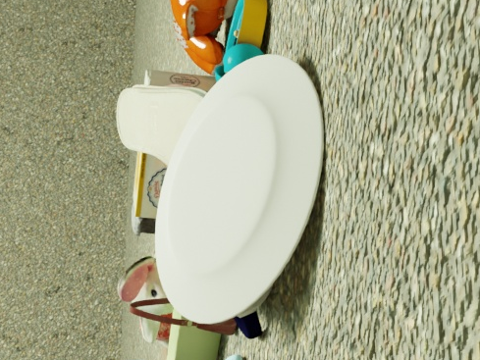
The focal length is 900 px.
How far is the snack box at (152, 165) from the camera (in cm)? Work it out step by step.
Edges: (200, 72), (134, 223)
Physical size ≈ 23.0 cm
Apparent size = √((200 - 134)² + (223 - 72)²) = 165 px
Depth = focal length · physical size / apparent size = 900 · 23.0 / 165 = 125.5 cm
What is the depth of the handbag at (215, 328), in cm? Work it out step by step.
Edges: (133, 302), (236, 330)
Physical size ≈ 12.1 cm
Apparent size = √((236 - 133)² + (330 - 302)²) = 107 px
Depth = focal length · physical size / apparent size = 900 · 12.1 / 107 = 101.8 cm
